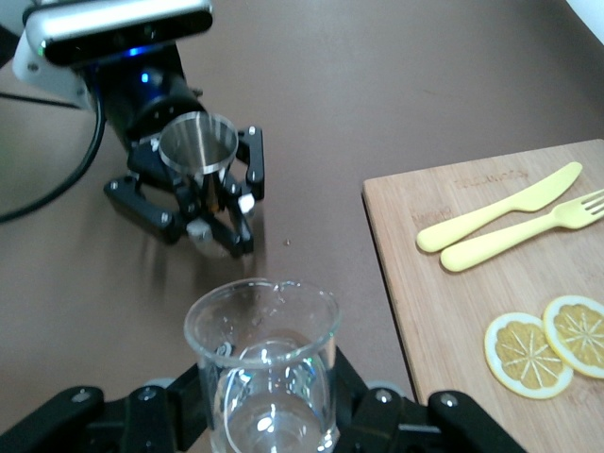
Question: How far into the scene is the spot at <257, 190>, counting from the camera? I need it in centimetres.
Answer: 24.9 centimetres

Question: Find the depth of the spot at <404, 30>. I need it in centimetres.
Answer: 50.2 centimetres

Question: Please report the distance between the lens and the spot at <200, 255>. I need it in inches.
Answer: 14.0 inches

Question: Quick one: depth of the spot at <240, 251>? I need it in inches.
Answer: 9.3 inches

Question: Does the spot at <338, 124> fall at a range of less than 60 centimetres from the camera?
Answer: yes

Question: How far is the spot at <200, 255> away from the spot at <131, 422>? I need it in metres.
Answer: 0.267 metres

